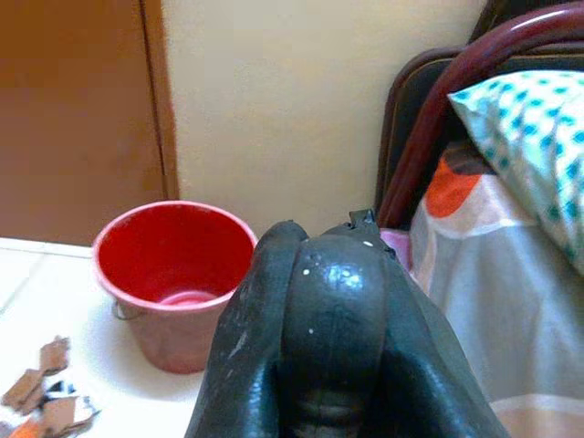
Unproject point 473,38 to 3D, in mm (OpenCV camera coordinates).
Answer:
(299, -288, 614)

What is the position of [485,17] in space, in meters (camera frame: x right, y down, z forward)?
(0.307, -0.310, 0.589)

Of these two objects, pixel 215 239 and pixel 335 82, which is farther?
pixel 215 239

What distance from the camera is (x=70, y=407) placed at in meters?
0.689

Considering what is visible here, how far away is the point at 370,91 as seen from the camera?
2.275ft

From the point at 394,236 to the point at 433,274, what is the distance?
0.160 m

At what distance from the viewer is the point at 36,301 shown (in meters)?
0.875

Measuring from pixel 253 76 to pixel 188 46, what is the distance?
12.6 cm

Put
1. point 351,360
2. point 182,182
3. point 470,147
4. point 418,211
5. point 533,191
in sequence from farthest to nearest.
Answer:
point 182,182 > point 418,211 > point 470,147 > point 533,191 > point 351,360

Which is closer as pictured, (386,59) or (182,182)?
(386,59)

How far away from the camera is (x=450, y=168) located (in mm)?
557

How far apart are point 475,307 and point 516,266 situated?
0.072 m

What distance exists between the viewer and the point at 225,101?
28.72 inches

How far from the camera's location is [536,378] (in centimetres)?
34.7

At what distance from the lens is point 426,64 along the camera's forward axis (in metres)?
0.609

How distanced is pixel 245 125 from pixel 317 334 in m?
0.736

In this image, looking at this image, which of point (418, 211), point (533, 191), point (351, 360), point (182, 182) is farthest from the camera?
point (182, 182)

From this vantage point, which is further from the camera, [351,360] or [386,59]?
[386,59]

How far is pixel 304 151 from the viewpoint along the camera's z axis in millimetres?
787

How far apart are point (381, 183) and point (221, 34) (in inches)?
16.25

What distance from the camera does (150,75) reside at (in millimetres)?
703

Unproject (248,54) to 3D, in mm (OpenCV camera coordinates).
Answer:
(-80, -285, 668)

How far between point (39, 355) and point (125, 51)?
0.646 m
